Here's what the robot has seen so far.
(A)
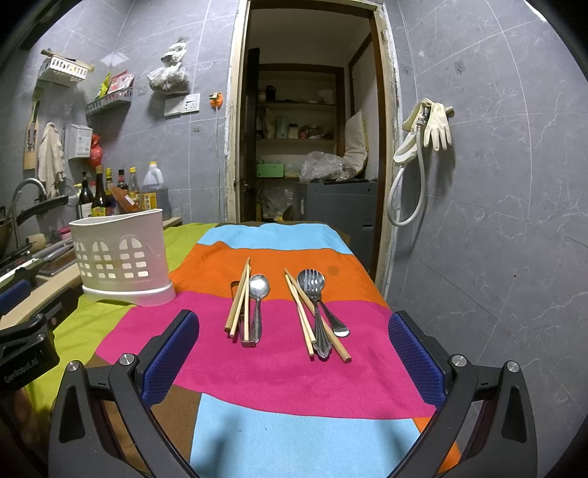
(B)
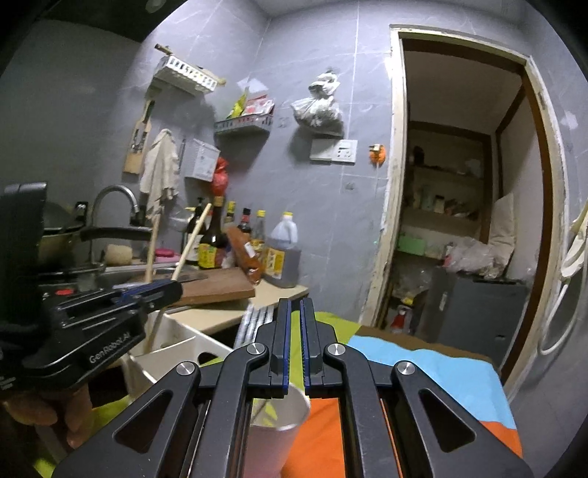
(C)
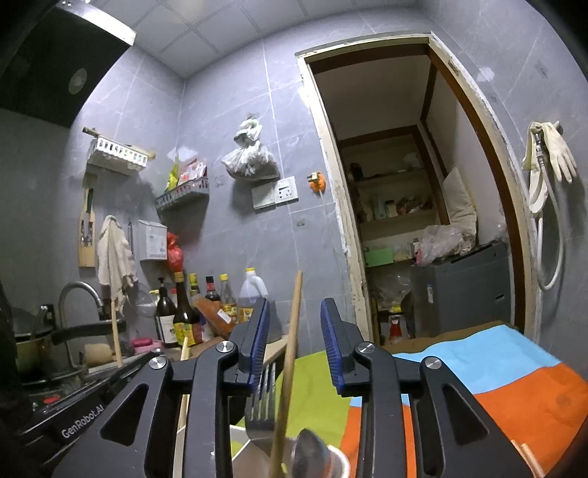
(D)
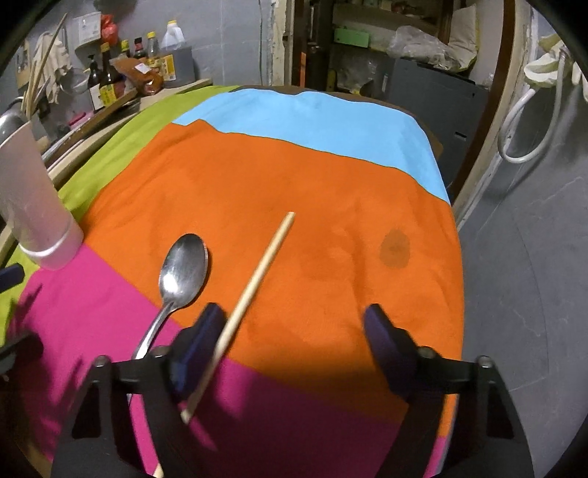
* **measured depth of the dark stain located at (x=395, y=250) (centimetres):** 14.2
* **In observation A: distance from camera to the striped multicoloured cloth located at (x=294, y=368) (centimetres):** 18.4
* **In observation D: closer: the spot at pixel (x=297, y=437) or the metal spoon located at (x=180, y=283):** spot at pixel (x=297, y=437)
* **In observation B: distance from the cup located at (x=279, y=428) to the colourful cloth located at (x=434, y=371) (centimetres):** 35.8
